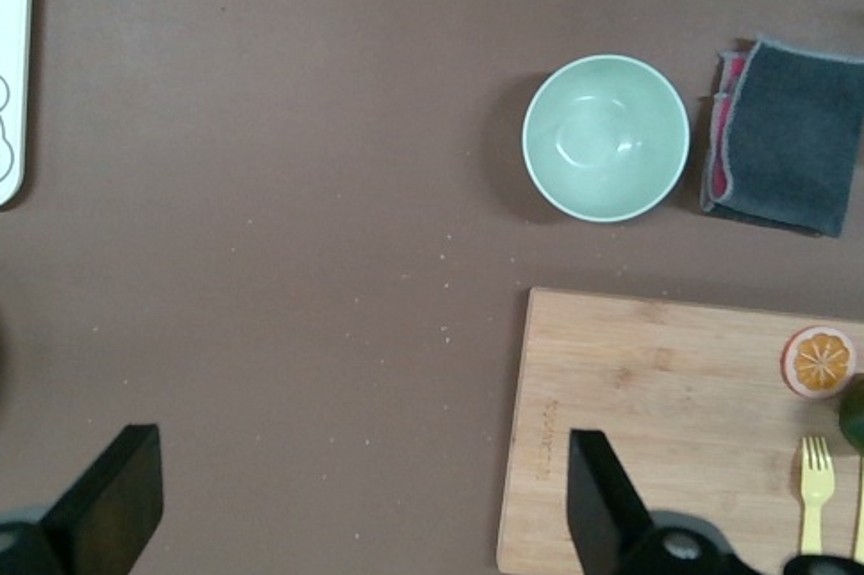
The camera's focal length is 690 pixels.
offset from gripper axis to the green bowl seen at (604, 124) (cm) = right: 15.9, up: 7.0
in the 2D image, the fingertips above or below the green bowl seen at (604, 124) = below
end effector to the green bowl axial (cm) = 37.7
